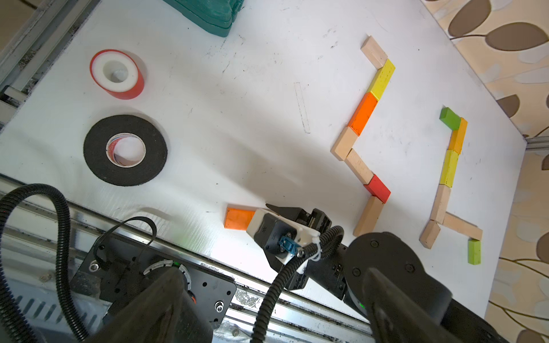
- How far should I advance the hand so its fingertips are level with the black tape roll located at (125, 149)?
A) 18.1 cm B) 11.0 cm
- A
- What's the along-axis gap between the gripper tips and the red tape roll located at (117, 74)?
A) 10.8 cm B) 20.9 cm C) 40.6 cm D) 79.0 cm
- B
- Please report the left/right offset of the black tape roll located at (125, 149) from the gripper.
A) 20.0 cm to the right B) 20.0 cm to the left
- B
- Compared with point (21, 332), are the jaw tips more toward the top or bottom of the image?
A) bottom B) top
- B
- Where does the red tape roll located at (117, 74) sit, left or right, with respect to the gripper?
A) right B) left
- B
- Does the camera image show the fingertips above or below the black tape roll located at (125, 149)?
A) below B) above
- A
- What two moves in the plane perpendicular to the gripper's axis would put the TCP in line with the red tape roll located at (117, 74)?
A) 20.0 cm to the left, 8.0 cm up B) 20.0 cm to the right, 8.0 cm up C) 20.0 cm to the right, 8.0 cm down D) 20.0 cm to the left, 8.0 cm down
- A
